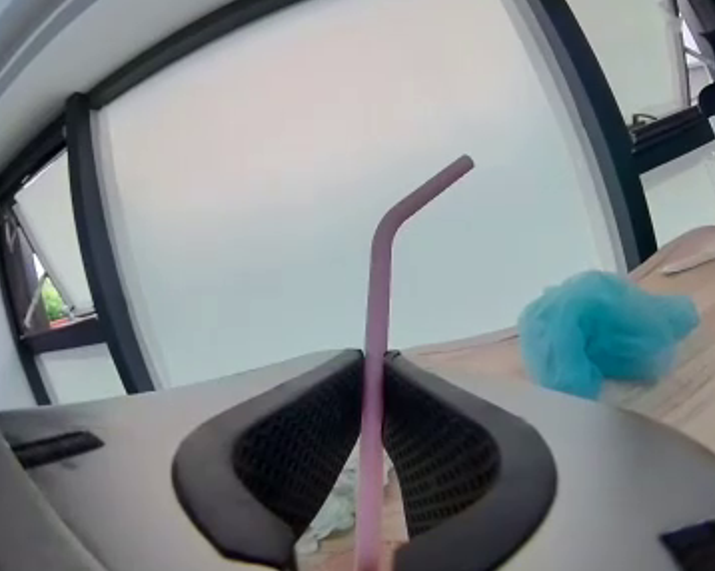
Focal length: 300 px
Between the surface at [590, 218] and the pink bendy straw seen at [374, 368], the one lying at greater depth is the surface at [590, 218].
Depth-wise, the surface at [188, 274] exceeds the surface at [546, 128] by 253 millimetres.
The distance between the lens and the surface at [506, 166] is 717 millimetres.
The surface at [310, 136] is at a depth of 771 millimetres.
